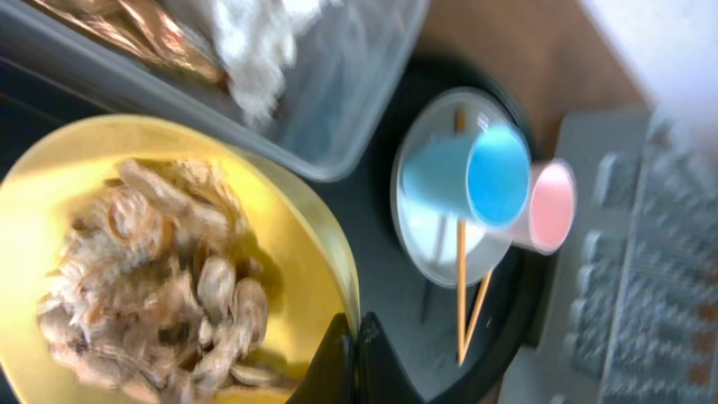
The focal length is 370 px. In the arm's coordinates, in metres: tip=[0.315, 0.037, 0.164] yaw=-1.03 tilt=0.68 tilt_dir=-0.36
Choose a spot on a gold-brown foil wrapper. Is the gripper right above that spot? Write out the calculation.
Gold-brown foil wrapper: at (130, 23)
Spot straight below the gripper: (217, 238)
Offset right in the image: about -0.048 m
Offset up in the image: about 0.121 m
Image right, in the arm's axes = (cos(yaw), sin(yaw)) = (cos(-1.03), sin(-1.03)) = (0.515, -0.857)
Image up, in the arm's axes = (-sin(yaw), cos(yaw)) = (0.857, 0.515)
Move = offset right * image right + offset up * image up = -0.048 * (0.515, -0.857) + 0.121 * (0.857, 0.515) = (0.079, 0.103) m
New position = tip + move = (0.315, 0.037) + (0.079, 0.103) = (0.394, 0.140) m
Distance to move = sqrt(0.079^2 + 0.103^2) = 0.130 m
Lined up (within 0.02 m)? 0.130 >= 0.02, so no
